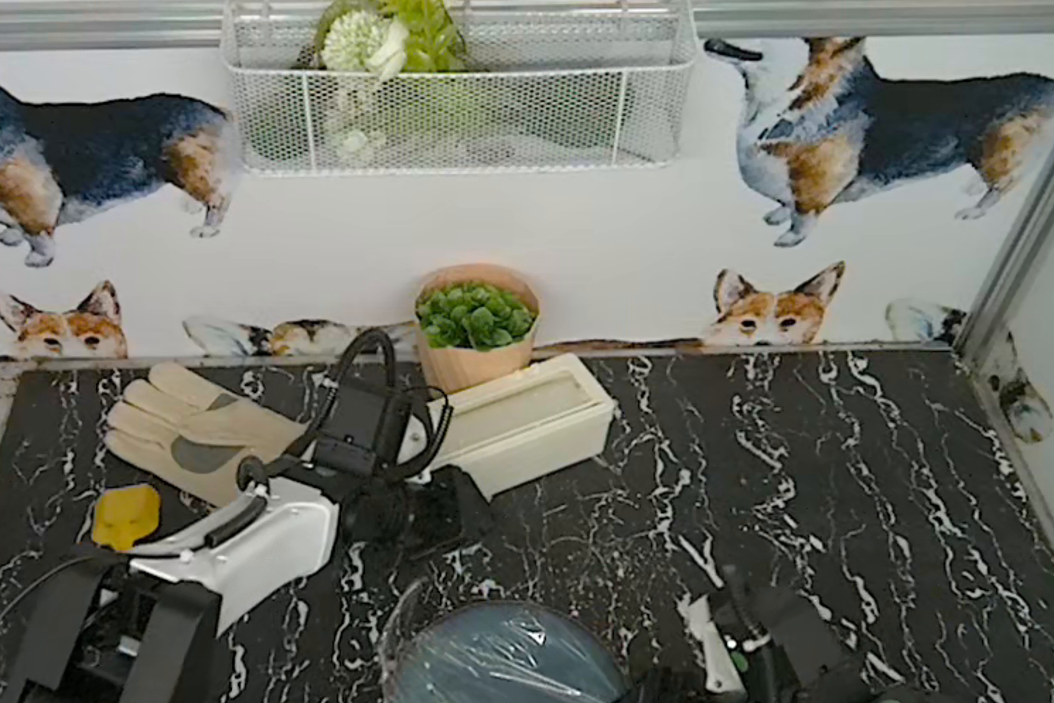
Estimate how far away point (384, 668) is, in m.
0.975
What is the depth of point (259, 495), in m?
0.708
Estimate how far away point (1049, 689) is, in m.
0.969
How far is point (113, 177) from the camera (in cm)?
108.5
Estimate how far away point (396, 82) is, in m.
0.856
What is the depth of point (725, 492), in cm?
112.3
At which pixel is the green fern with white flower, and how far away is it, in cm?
(396, 17), 83.6 cm
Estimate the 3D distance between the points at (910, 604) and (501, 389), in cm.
45.3
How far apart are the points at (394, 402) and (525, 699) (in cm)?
31.0
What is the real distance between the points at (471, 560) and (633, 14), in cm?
53.0
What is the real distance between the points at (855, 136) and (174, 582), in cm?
85.7
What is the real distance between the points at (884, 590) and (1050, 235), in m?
0.429
